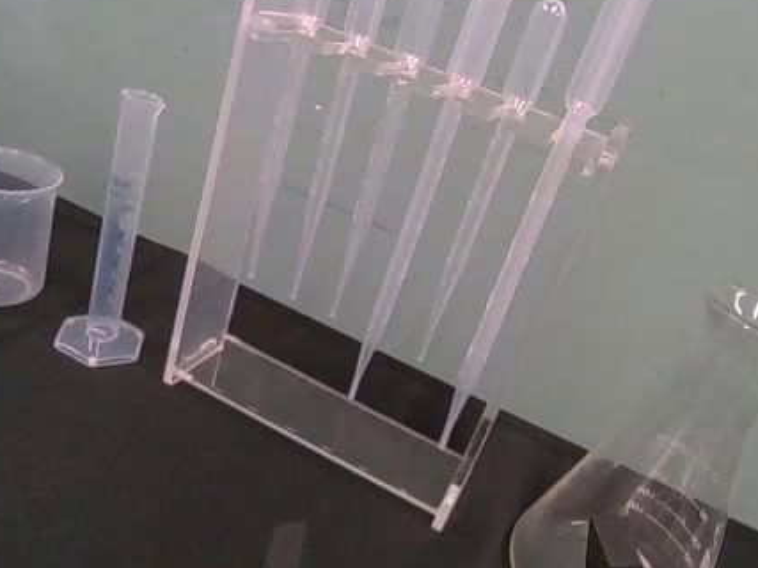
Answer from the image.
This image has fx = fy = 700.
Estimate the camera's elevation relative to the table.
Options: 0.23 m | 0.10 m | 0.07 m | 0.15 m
0.23 m

